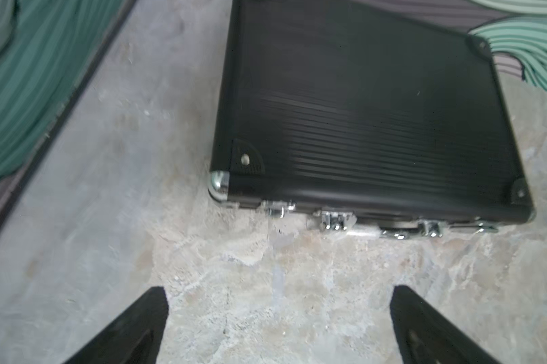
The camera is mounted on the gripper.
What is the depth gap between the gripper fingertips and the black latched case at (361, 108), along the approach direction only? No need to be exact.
14 centimetres
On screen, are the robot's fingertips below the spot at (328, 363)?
no
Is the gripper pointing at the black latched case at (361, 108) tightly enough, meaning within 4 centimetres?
no
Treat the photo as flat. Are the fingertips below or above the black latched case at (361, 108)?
below
